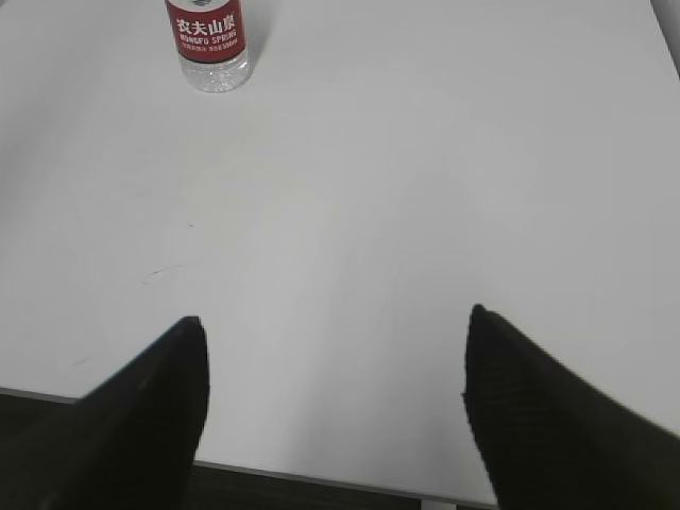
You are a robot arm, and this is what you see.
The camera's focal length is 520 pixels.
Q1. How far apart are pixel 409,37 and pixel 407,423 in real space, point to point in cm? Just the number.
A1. 39.4

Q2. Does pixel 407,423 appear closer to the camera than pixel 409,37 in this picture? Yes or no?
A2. Yes.

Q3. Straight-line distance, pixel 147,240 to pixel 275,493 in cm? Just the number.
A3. 20.2

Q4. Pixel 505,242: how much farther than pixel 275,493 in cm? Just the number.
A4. 10.1

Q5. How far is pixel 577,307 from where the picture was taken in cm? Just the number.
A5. 37.1

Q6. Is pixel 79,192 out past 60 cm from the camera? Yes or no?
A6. No.

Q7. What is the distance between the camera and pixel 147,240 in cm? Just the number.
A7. 39.2

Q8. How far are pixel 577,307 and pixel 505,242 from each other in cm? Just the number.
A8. 6.8

